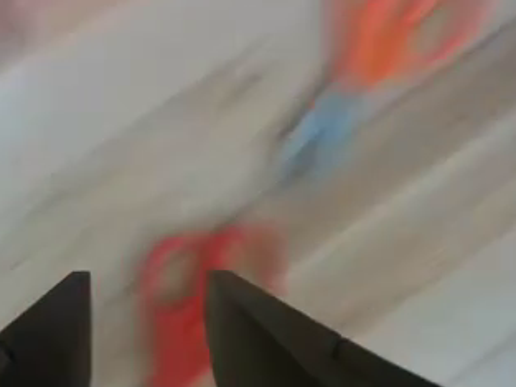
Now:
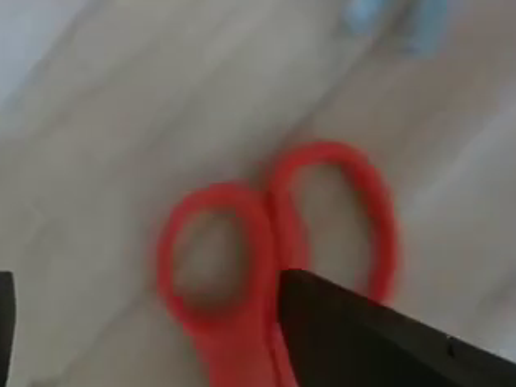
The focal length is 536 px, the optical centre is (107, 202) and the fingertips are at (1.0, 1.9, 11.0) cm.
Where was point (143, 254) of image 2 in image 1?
[132, 267]
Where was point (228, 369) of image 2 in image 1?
[169, 345]
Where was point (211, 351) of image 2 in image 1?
[161, 332]
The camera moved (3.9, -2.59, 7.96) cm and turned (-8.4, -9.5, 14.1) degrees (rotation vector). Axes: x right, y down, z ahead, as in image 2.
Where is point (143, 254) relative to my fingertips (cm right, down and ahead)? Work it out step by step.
In image 1: (132, 267)
Lens distortion: small
Corrected for the turn = (132, 267) rotated by (8.4, 9.5, -14.1) degrees = (227, 170)
Disparity in x = 227 − 143 = 84 px
Pixels from centre = 227 − 107 = 120 px
Depth = (focal length × move right − pixels from centre × move ahead) ÷ disparity = (536 × 3.9 − 120 × 7.96) ÷ 84 = (2090.4 − 955.2) ÷ 84 = 1135.2 ÷ 84 = 13.5 cm
Right of the camera = (x − centre x) × depth ÷ focal length = (143 − 107) × 13.5 ÷ 536 = 0.9 cm
Down from the camera = (y − centre y) × depth ÷ focal length = (254 − 202) × 13.5 ÷ 536 = 1.3 cm
From the fingertips = (right, down, depth) − fingertips = (0.9, 1.3, 13.5) − (1.0, 1.9, 11.0) = (-0.1, -0.6, 2.5) cm
Between the fingers? no
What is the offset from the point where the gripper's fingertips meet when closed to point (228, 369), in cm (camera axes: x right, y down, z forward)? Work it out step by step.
In image 1: (169, 345)
Lens distortion: small
Corrected for the turn = (169, 345) rotated by (8.4, 9.5, -14.1) degrees = (282, 237)
Disparity in y = 237 − 369 = -132 px
Pixels from centre = 237 − 202 = 35 px
Depth = (focal length × move down − pixels from centre × move ahead) ÷ disparity = (536 × (-2.59) − 35 × 7.96) ÷ (-132) = (-1388.24 − 278.6) ÷ (-132) = -1666.84 ÷ (-132) = 12.6 cm
Right of the camera = (x − centre x) × depth ÷ focal length = (228 − 107) × 12.6 ÷ 536 = 2.8 cm
Down from the camera = (y − centre y) × depth ÷ focal length = (369 − 202) × 12.6 ÷ 536 = 3.9 cm
From the fingertips = (right, down, depth) − fingertips = (2.8, 3.9, 12.6) − (1.0, 1.9, 11.0) = (1.8, 2.0, 1.6) cm
Between the fingers? no
